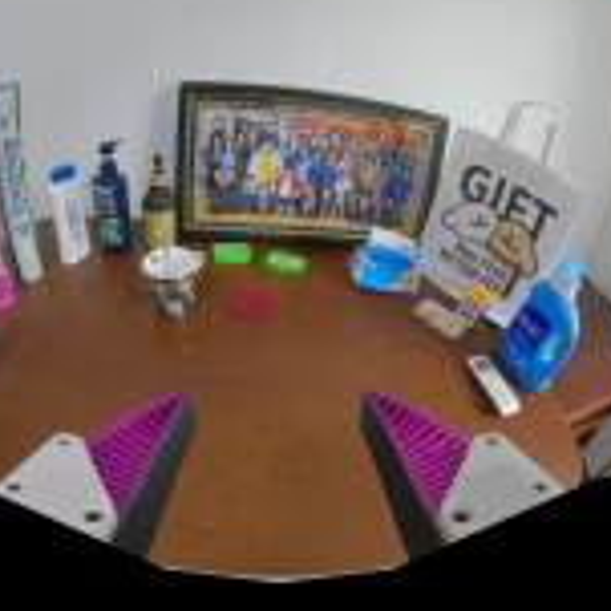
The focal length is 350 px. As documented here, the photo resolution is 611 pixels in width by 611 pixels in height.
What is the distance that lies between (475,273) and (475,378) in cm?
23.7

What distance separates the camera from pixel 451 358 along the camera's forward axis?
2.002 feet

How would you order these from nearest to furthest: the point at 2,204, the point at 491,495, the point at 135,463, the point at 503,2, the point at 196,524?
the point at 491,495, the point at 135,463, the point at 196,524, the point at 2,204, the point at 503,2

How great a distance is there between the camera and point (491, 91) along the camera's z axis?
2.353 feet

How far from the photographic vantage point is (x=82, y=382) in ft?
1.447

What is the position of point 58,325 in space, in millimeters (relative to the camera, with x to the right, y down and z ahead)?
(-423, 49, 505)

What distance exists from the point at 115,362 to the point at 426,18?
37.99 inches

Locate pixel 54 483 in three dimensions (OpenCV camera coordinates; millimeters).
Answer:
(-67, 53, 69)

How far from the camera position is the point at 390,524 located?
1.205ft

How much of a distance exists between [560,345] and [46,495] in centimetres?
68.7

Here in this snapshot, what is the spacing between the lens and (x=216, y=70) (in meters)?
0.623

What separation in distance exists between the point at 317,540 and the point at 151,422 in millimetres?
327

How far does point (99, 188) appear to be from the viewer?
0.580 metres

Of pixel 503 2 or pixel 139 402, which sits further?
pixel 503 2

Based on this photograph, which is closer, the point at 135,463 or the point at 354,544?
the point at 135,463

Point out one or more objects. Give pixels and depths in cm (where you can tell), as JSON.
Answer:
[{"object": "cup", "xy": [176, 277]}, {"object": "gift bag", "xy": [499, 220], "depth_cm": 61.3}, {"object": "blue jug", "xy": [544, 329], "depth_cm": 52.0}]

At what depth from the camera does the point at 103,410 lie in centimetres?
41.8

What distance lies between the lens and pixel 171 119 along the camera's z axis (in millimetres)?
675
